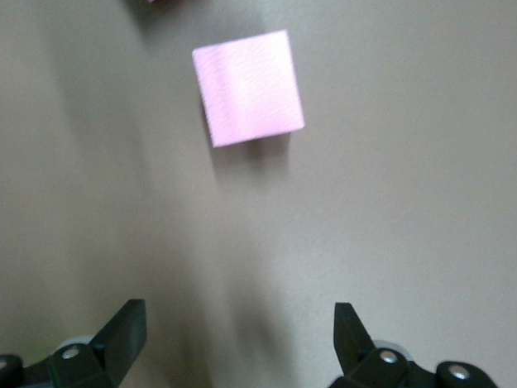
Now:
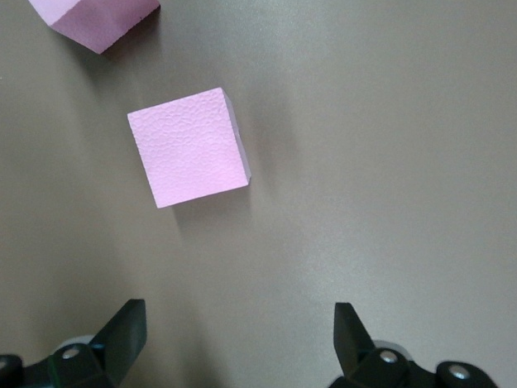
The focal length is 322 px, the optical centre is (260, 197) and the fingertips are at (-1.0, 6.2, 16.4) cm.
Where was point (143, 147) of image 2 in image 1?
[206, 84]
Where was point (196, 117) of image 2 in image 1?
[259, 58]
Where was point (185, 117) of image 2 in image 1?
[249, 56]
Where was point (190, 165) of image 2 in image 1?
[250, 104]
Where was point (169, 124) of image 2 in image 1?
[233, 63]
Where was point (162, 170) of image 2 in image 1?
[222, 108]
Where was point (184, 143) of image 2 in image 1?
[246, 82]
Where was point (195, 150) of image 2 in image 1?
[256, 90]
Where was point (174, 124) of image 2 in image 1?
[238, 63]
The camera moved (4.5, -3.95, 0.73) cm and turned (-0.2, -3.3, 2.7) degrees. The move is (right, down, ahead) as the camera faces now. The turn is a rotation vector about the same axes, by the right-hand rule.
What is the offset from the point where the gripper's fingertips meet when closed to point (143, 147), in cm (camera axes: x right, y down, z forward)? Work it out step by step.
Same point in image 1: (206, 84)
Lens distortion: small
Corrected for the turn = (206, 84) rotated by (0.2, 3.3, -2.7) degrees = (220, 86)
Shift in x = 220 - 143 = 77 px
Pixels from centre = 220 - 260 = -40 px
Depth = (focal length * move right - pixels from centre * move ahead) / shift = (322 * 4.5 - (-40) * 0.73) / 77 = (1449 - (-29.2)) / 77 = 1478.2 / 77 = 19.2 cm
Right of the camera = (x - centre x) * depth / focal length = (143 - 260) * 19.2 / 322 = -7.0 cm
Down from the camera = (y - centre y) * depth / focal length = (147 - 197) * 19.2 / 322 = -3.0 cm
From the fingertips = (right, down, depth) - fingertips = (-7.0, -3.0, 19.2) - (-1.0, 6.2, 16.4) = (-6.0, -9.2, 2.8) cm
Between the fingers? no
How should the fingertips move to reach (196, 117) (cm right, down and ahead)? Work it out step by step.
Same point in image 1: (259, 58)
Lens distortion: small
Corrected for the turn = (259, 58) rotated by (0.2, 3.3, -2.7) degrees = (271, 56)
Shift in x = 271 - 196 = 75 px
Pixels from centre = 271 - 260 = 11 px
Depth = (focal length * move right - pixels from centre * move ahead) / shift = (322 * 4.5 - 11 * 0.73) / 75 = (1449 - 8.03) / 75 = 1440.97 / 75 = 19.2 cm
Right of the camera = (x - centre x) * depth / focal length = (196 - 260) * 19.2 / 322 = -3.8 cm
Down from the camera = (y - centre y) * depth / focal length = (117 - 197) * 19.2 / 322 = -4.8 cm
From the fingertips = (right, down, depth) - fingertips = (-3.8, -4.8, 19.2) - (-1.0, 6.2, 16.4) = (-2.8, -11.0, 2.8) cm
Between the fingers? no
